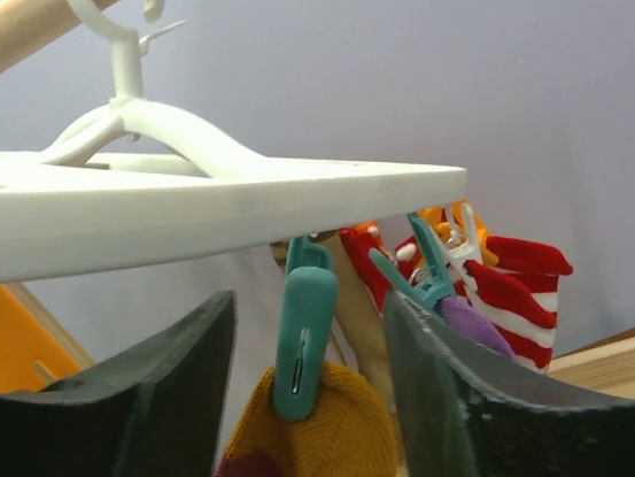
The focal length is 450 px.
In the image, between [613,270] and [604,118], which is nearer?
[604,118]

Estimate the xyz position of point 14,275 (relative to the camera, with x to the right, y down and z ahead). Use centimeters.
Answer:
(-5.2, 0.6, 7.6)

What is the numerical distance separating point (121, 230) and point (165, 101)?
0.45 meters

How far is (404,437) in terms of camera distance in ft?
0.39

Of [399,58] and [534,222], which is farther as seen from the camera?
[534,222]

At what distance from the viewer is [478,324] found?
200 mm

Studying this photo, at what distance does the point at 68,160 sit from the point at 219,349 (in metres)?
0.18

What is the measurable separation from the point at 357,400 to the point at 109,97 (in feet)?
1.54

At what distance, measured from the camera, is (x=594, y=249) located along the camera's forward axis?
563mm

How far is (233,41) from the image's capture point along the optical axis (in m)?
0.47

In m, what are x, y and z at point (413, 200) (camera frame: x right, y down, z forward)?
(0.039, -0.015, 0.185)

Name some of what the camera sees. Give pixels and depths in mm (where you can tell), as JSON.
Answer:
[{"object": "teal clip", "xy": [306, 330], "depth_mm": 135}, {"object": "purple sock", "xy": [470, 324], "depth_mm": 201}, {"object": "red-and-white striped sock", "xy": [510, 290], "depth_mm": 256}, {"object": "white oval hanger", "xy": [165, 198]}]

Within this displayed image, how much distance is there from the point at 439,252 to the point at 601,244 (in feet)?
1.49

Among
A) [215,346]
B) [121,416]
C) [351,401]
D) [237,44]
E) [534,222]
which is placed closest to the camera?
[121,416]

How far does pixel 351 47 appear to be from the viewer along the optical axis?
46.8 centimetres

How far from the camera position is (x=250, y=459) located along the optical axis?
143 mm

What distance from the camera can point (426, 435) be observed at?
0.312 ft

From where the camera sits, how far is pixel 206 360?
109 mm
